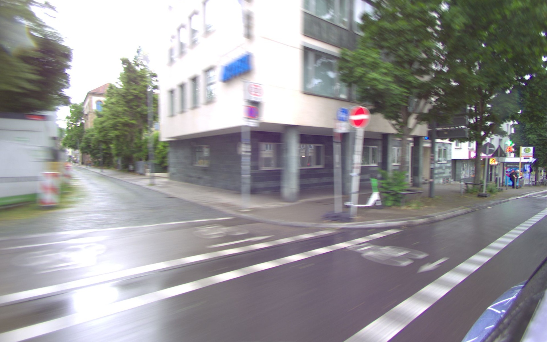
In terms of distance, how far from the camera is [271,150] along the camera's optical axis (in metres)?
14.4

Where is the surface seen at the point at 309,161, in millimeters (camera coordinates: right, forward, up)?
(2240, 16120, 338)

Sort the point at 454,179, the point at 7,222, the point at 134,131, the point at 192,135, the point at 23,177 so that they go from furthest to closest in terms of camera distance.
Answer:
the point at 134,131, the point at 454,179, the point at 192,135, the point at 23,177, the point at 7,222

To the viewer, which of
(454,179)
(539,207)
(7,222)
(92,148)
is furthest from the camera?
(92,148)

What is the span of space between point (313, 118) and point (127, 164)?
39.5 m

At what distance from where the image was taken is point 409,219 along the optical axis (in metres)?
8.01

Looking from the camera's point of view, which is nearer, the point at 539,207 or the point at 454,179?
the point at 539,207

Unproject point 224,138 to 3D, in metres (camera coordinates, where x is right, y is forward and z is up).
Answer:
(-2.47, 15.34, 1.51)

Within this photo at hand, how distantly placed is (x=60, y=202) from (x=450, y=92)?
556 inches

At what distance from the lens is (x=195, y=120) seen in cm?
1460

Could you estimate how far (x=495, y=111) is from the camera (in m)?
15.2

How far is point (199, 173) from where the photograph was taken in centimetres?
1823

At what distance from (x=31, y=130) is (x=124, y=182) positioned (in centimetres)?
1207

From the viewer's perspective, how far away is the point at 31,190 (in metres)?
8.97

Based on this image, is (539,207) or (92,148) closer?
(539,207)

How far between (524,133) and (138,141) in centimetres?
4495

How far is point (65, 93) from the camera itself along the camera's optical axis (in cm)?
1806

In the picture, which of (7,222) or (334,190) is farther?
(334,190)

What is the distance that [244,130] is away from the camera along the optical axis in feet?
45.1

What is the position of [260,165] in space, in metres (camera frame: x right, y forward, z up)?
(-0.44, 13.55, 0.12)

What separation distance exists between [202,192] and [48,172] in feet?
20.4

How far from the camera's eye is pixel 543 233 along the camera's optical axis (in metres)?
6.81

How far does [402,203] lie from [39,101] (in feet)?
57.5
